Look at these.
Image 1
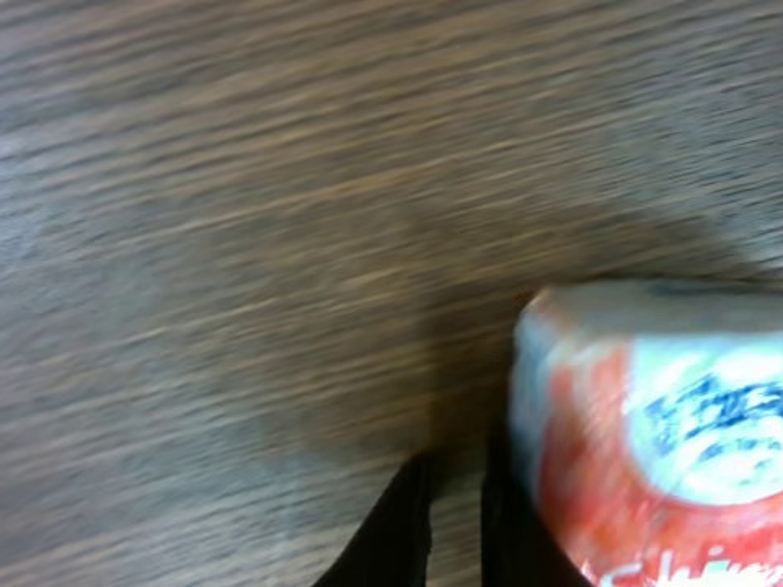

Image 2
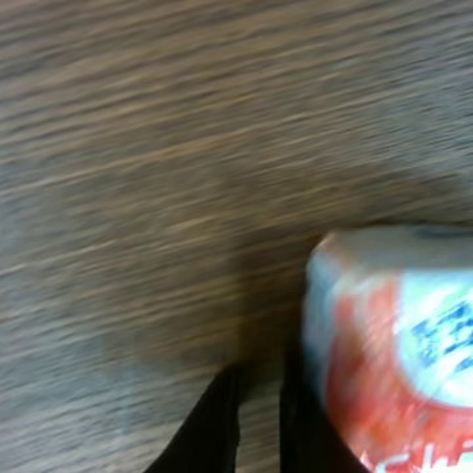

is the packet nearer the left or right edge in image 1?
Right.

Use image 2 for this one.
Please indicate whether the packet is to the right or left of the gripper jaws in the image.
Right.

